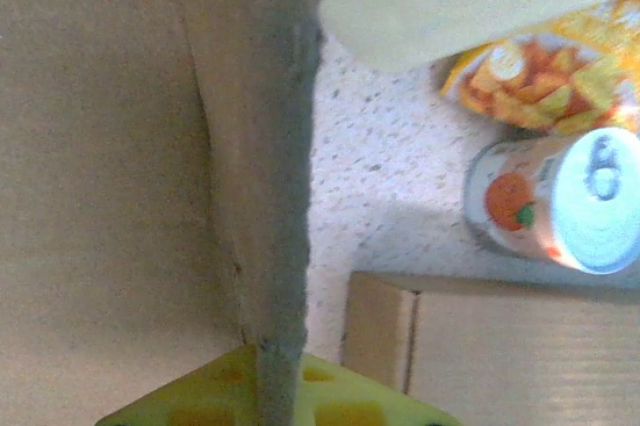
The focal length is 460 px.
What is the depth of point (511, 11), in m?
0.165
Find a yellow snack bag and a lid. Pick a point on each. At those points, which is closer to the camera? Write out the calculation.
Yellow snack bag: at (563, 77), depth ≈ 25.8 cm
Lid: at (597, 181), depth ≈ 23.0 cm
Depths: 23.0 < 25.8
Answer: lid
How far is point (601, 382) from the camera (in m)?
0.244
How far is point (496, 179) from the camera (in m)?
0.255
